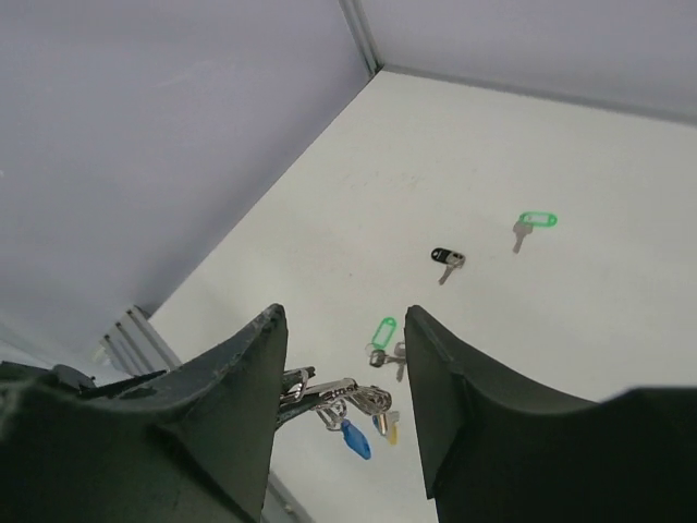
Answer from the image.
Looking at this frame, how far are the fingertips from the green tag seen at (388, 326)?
Roughly 440 mm
